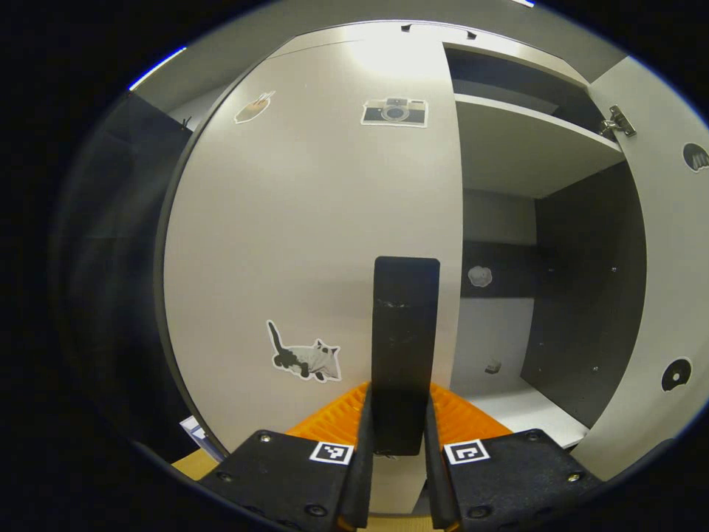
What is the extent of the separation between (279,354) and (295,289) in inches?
2.31

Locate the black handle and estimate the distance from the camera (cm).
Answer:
[405, 347], 11.0 cm

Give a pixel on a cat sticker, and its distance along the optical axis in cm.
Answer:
(305, 358), 15.8 cm

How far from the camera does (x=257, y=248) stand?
0.168m

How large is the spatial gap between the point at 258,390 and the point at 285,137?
242 millimetres

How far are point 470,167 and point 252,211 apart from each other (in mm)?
341

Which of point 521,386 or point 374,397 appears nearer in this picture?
point 374,397

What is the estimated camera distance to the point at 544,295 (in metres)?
0.344

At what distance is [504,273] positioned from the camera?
1.338 feet

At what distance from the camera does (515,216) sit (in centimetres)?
40.6

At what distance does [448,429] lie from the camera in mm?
71

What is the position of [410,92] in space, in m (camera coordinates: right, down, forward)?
(0.039, -0.178, 0.154)

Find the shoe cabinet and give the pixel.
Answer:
(519, 147)

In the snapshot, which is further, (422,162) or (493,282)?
(493,282)

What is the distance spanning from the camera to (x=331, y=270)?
15.7 centimetres

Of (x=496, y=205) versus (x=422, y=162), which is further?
(x=496, y=205)

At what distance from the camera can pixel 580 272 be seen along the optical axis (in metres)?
0.240

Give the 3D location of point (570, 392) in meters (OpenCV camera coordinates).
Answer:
(0.319, 0.230, 0.195)

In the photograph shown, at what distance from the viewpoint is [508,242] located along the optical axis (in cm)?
40.8

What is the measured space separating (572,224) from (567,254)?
60 millimetres
